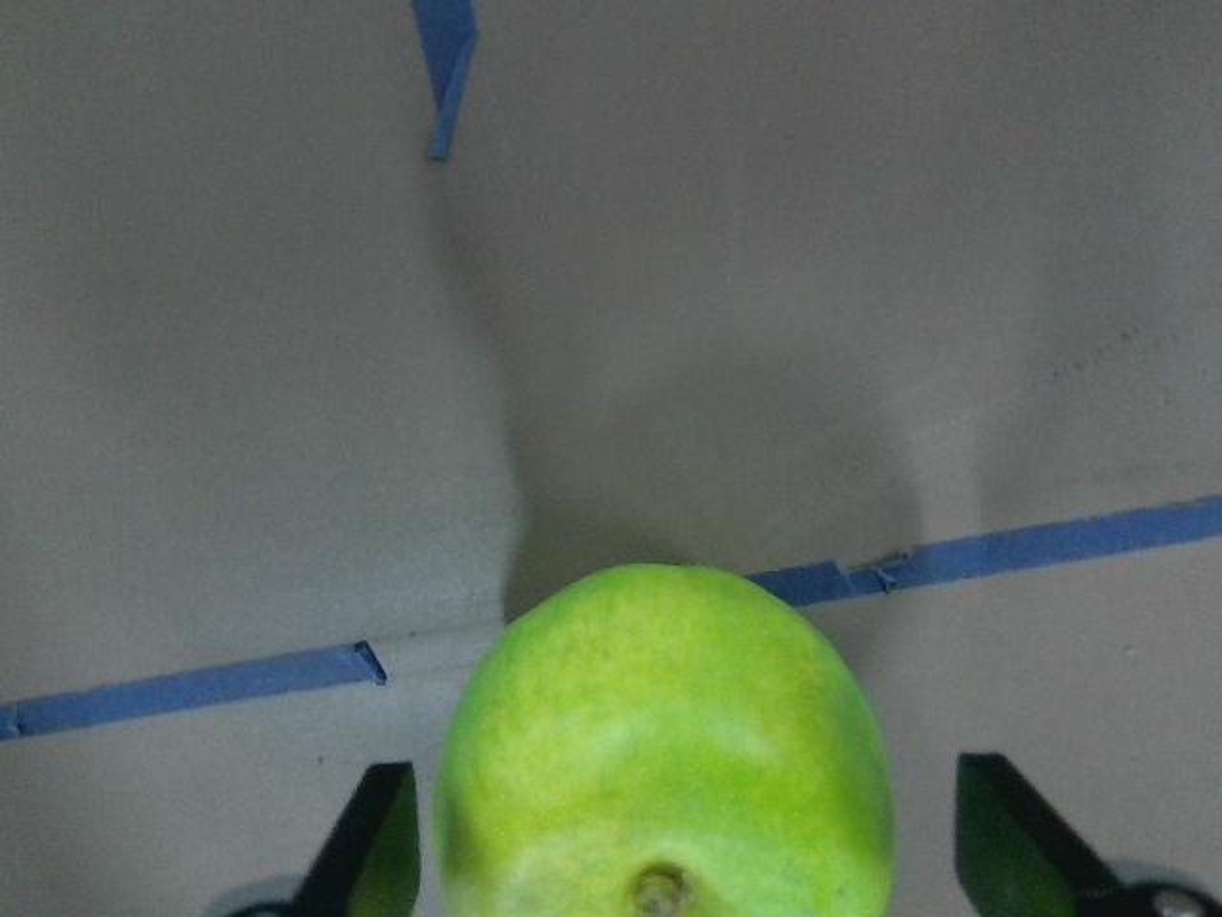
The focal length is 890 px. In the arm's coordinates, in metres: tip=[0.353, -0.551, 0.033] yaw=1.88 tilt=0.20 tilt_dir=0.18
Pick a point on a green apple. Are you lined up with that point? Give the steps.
Green apple: pixel (663, 749)
Going straight down, the gripper lands at: (680, 778)
Offset right in the picture ≈ -0.003 m
Offset up in the picture ≈ 0.023 m
Picture right, in the arm's axes = (cos(yaw), sin(yaw)) = (cos(1.88), sin(1.88)) = (-0.304, 0.953)
Picture up, in the arm's axes = (-sin(yaw), cos(yaw)) = (-0.953, -0.304)
Move = offset right × picture right + offset up × picture up = -0.003 × (-0.304, 0.953) + 0.023 × (-0.953, -0.304) = (-0.021, -0.010) m
Target = tip + move = (0.353, -0.551) + (-0.021, -0.010) = (0.332, -0.561) m
Distance to move = √((-0.021)² + (-0.010)²) = 0.023 m
Lined up (within 0.02 m)? 0.023 ≥ 0.02, so no
